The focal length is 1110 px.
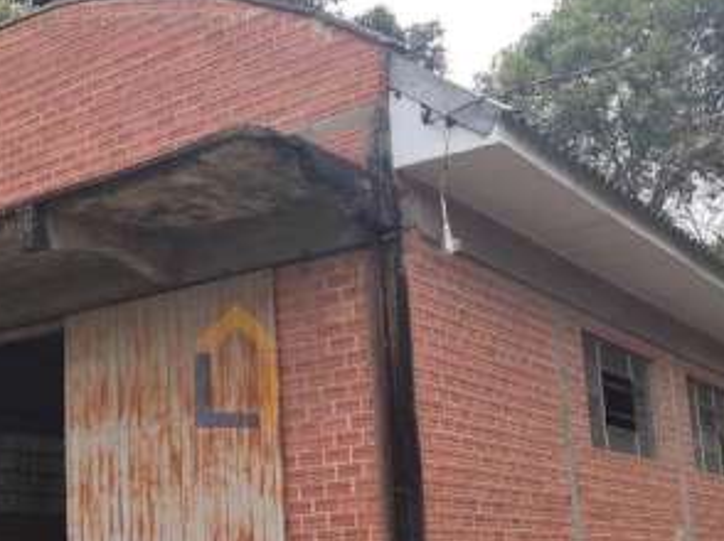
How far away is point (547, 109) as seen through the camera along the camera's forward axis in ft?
71.4

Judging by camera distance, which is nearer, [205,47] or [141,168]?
[141,168]

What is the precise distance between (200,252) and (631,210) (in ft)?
10.1

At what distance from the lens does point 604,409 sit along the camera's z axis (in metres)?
9.00

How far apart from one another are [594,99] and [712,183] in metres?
2.71

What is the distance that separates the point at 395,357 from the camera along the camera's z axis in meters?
6.14

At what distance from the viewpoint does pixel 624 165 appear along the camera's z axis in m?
21.7

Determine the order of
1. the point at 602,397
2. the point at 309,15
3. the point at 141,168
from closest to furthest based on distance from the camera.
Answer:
the point at 141,168 → the point at 309,15 → the point at 602,397

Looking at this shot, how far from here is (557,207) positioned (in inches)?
296

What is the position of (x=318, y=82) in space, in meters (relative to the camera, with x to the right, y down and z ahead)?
(-0.27, -1.13, 6.83)

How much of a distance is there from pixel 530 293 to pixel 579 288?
946 millimetres

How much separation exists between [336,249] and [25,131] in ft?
9.69

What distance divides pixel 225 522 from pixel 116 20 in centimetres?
362

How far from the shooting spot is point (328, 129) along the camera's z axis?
6.70 meters

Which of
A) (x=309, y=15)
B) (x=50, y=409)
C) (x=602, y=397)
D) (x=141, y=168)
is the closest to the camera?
(x=141, y=168)

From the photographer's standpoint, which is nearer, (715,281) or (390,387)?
(390,387)

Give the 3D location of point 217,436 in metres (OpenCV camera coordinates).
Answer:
(-0.85, 0.98, 6.46)

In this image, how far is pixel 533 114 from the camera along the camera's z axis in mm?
21928

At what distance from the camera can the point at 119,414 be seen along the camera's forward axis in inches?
271

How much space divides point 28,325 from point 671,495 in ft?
18.9

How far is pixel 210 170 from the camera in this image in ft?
18.8

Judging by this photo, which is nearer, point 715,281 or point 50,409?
point 715,281

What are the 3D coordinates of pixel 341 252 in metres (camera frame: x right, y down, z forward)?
(-0.12, -0.10, 6.35)
